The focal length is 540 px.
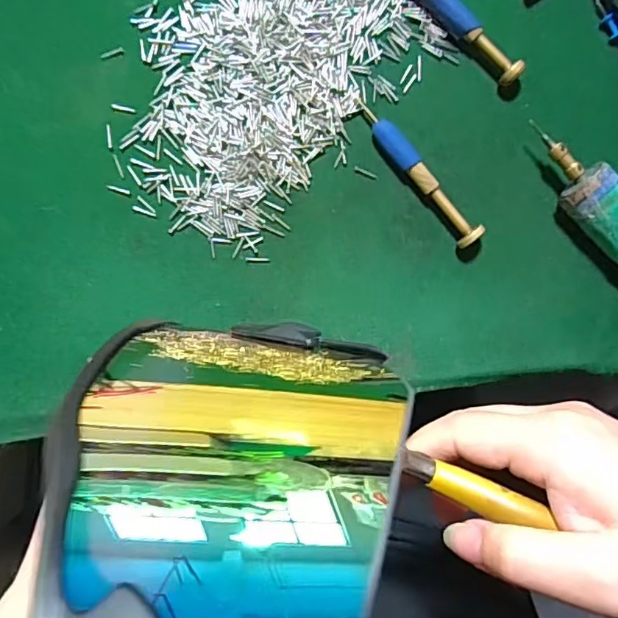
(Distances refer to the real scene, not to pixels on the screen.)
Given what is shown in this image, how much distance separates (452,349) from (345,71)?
0.158 metres

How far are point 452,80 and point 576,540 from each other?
0.233 metres

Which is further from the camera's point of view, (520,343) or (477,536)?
(520,343)

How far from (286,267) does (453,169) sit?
106 millimetres

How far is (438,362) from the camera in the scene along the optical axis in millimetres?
287

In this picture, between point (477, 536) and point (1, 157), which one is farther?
point (1, 157)

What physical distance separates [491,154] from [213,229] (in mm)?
156

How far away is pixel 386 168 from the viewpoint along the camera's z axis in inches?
11.39

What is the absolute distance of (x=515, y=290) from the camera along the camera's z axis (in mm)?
296

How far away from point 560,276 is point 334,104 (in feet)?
0.504

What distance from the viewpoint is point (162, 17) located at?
0.279m

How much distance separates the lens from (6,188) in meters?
0.270

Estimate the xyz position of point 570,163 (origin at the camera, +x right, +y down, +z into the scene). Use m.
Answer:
(0.135, -0.075, 0.279)

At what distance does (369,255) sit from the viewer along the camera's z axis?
28.8 cm

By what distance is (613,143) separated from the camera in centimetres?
29.7

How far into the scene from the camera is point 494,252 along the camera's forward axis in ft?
0.965

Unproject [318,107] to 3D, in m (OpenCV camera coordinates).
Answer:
(0.005, -0.105, 0.284)

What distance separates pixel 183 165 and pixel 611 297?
0.795 ft

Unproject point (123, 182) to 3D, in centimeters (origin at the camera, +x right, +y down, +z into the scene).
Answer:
(-9.4, -6.4, 27.6)

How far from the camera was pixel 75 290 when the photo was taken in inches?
10.72
